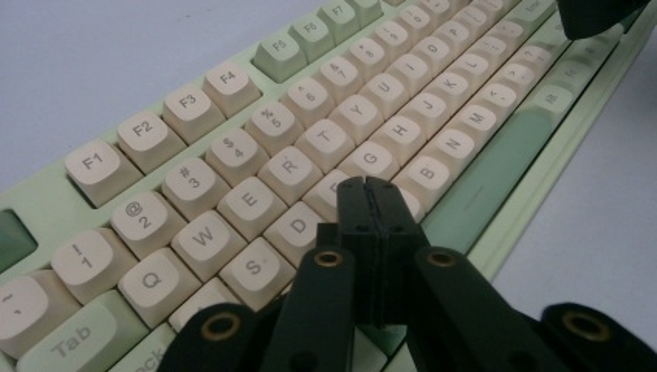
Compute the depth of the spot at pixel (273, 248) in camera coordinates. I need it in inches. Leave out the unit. 4.3
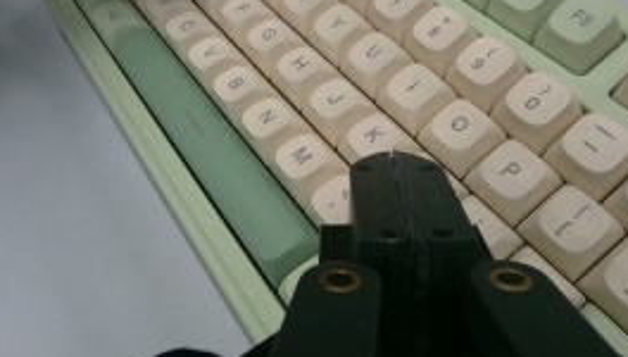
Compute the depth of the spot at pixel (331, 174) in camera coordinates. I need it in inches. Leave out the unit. 5.6
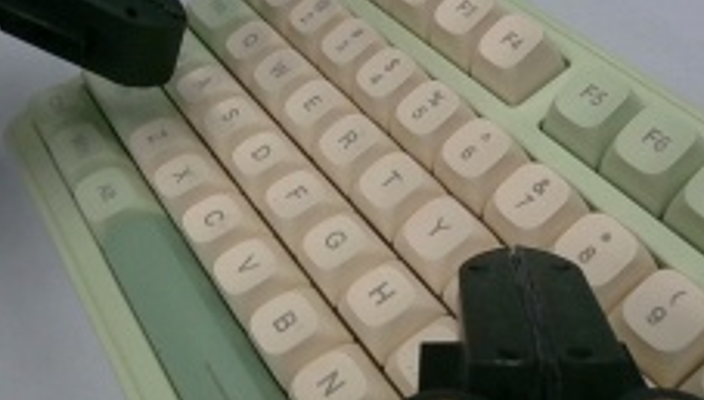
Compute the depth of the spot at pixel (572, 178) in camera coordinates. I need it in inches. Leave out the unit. 5.7
